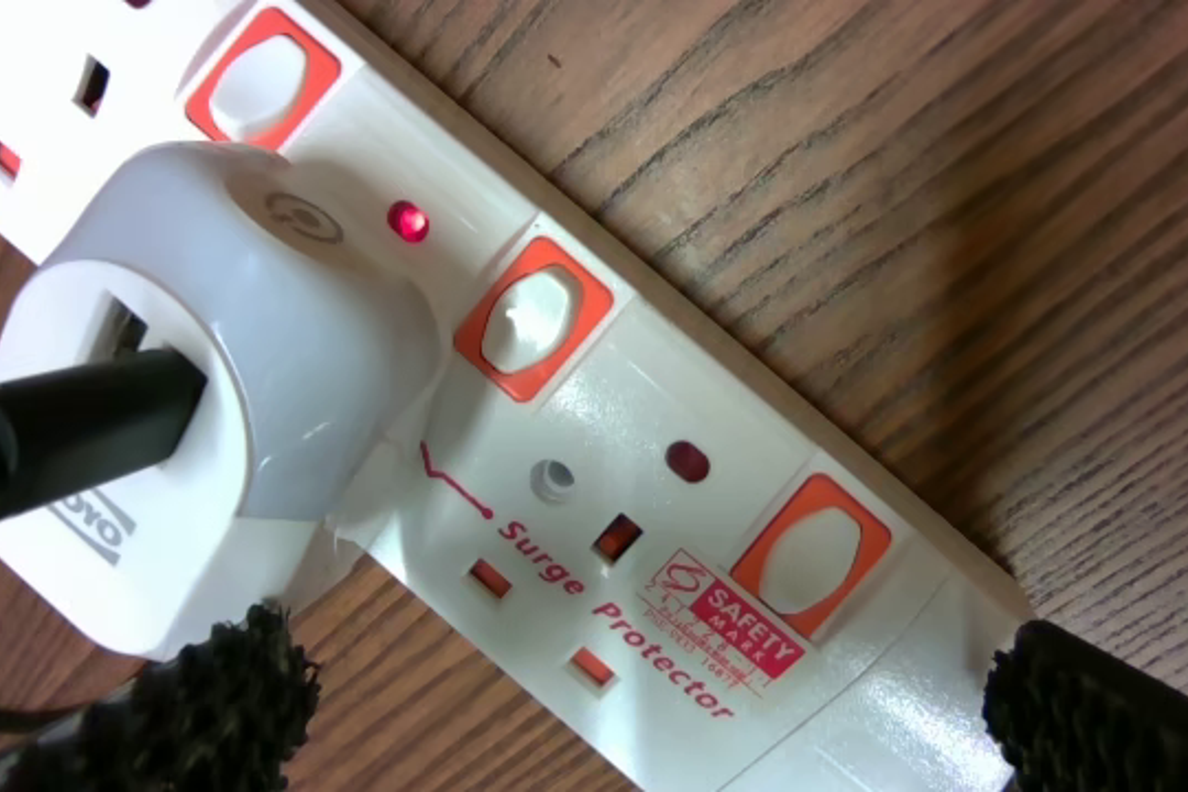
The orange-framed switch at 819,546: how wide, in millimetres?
20

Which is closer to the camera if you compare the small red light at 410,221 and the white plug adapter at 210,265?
white plug adapter

